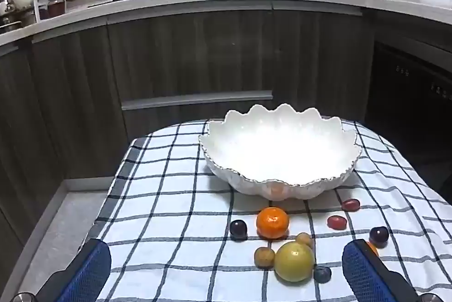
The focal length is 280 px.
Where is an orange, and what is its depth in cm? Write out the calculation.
Position in the image: (271, 222)
Edge pixels: (272, 206), (272, 239)
Apparent size = 239 - 206 = 33 px
Actual size ≈ 4.3 cm
Depth = focal length * actual size / apparent size = 280 * 4.3 / 33 = 36.5 cm
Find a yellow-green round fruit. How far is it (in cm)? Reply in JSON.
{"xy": [294, 258], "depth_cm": 29.5}
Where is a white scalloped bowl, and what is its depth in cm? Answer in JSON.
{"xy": [279, 153], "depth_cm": 55.3}
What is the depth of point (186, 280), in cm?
31.8
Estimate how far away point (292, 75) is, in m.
1.011
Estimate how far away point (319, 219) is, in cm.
39.7
